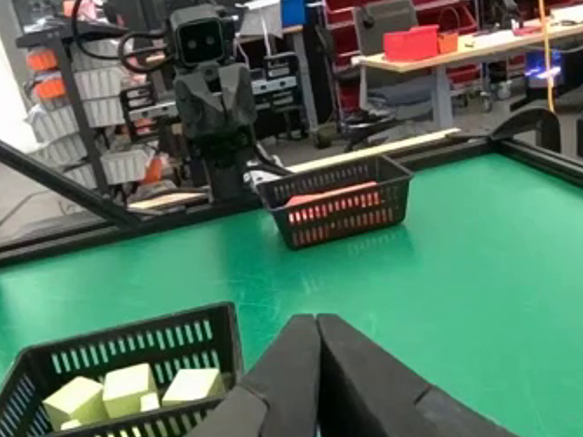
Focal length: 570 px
Prompt: State how much farther from the camera the point at (423, 180) is than the point at (112, 406). Reply in plain English.
Response: Around 39.0 cm, I think.

Prompt: State how much farther from the camera the point at (40, 274) is than the point at (489, 410). Reply in plain English.
Response: Around 34.4 cm, I think.

Prompt: State how much farther from the camera the point at (148, 108) is than the point at (562, 279). Reply in plain English.
Response: Around 11.3 cm, I think.

Prompt: At what distance from the camera does the point at (343, 54) appear? Reply in plain English.
Response: The point at (343, 54) sits about 461.9 cm away.

Prompt: How much is the distance from the point at (562, 279) to the point at (343, 54)? Reply in plain English.
Response: About 439.4 cm, straight-line.

Prompt: How far is the point at (40, 274) away from the point at (148, 108)? Reply in plain English.
Response: About 26.5 cm apart.

Prompt: How far is the point at (423, 180) located from the point at (489, 410)? Reply in plain English.
Response: Looks like 43.7 cm.

